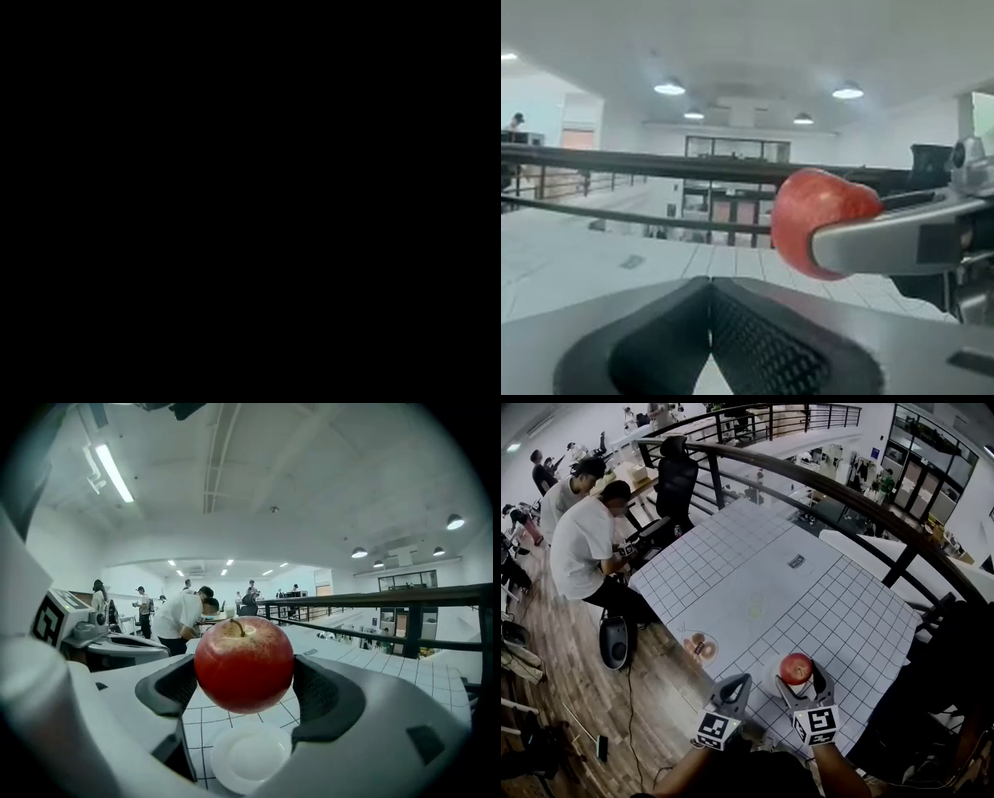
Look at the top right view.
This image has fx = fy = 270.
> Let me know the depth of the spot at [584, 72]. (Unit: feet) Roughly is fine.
11
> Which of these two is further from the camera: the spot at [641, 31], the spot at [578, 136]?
spot at [578, 136]
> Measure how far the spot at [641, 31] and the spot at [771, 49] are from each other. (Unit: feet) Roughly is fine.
7
